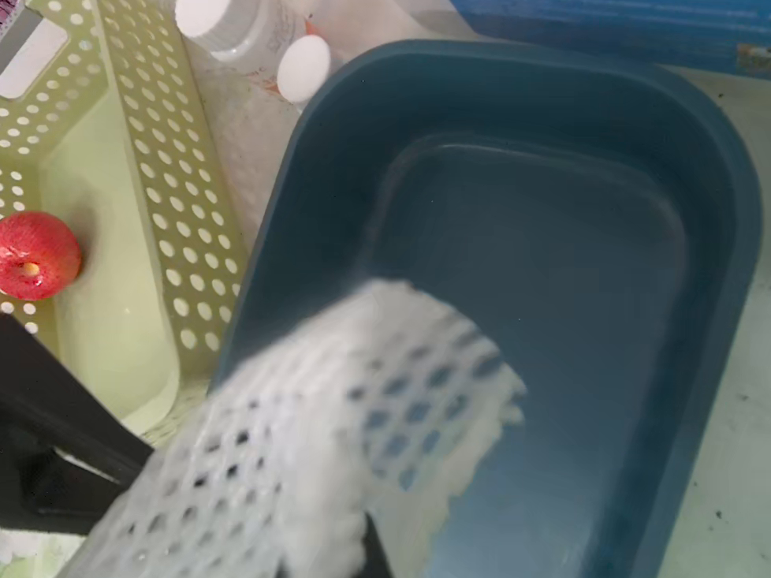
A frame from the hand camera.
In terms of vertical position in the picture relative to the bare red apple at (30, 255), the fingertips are further down.
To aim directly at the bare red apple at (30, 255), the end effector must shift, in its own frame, down.
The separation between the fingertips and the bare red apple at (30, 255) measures 35 centimetres.
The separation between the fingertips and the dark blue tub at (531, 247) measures 17 centimetres.
